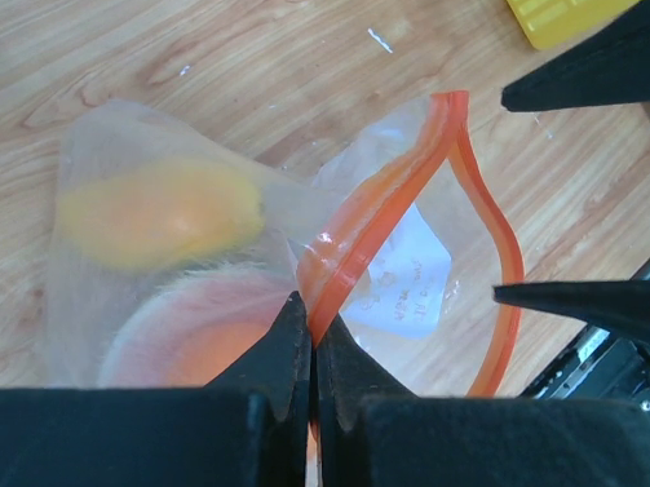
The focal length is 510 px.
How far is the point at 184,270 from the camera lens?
329mm

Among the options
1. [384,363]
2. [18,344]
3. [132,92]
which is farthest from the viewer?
[384,363]

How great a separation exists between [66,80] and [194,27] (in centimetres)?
9.5

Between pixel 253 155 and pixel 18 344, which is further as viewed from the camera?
pixel 253 155

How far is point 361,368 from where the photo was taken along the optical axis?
0.297 feet

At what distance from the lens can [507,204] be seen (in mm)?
419

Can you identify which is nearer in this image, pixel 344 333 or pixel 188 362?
pixel 344 333

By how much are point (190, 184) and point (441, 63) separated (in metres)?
0.228

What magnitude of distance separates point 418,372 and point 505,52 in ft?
0.921

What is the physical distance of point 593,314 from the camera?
0.142 m

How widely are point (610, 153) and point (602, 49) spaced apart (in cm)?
35.3

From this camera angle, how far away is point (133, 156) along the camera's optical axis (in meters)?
0.334

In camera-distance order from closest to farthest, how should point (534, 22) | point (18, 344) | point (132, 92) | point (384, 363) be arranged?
1. point (18, 344)
2. point (132, 92)
3. point (384, 363)
4. point (534, 22)

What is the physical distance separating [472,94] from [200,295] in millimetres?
273

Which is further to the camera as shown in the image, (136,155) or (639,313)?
(136,155)

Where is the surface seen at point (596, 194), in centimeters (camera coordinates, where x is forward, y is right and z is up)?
(44.8, 24.0, 4.3)

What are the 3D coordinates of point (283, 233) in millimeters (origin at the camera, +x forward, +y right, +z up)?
(336, -28, 7)

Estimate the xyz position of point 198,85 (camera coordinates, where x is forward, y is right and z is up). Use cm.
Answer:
(35.4, -9.0, 11.1)

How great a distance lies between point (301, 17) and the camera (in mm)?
383

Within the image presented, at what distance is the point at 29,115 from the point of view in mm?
320

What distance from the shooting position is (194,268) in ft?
1.079

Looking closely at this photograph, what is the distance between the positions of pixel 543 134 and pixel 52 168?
1.266 ft

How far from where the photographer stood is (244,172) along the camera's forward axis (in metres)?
0.344
